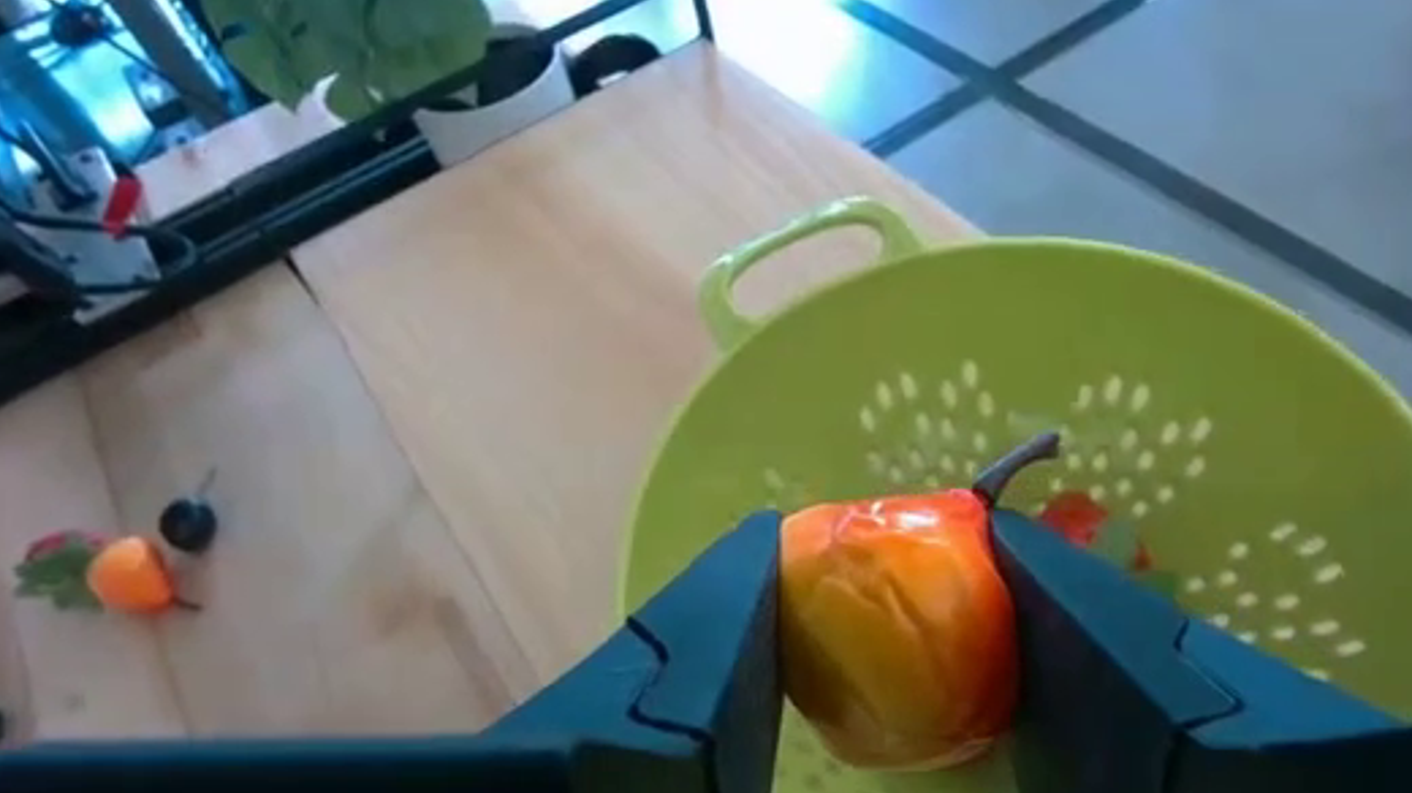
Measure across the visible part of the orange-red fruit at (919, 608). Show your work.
True span ≈ 2.8 cm
Opposite edges: (919, 495), (919, 769)
Span in the image = 769 − 495 = 274 px
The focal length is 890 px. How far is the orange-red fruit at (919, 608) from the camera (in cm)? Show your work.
Depth = focal length × true span ÷ span in the image = 890 × 2.8 ÷ 274 = 9.1 cm
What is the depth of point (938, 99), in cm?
202.5
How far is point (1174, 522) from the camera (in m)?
0.205
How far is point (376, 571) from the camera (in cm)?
42.2
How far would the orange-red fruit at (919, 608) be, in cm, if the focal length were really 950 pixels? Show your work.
Depth = focal length × true span ÷ span in the image = 950 × 2.8 ÷ 274 = 9.7 cm
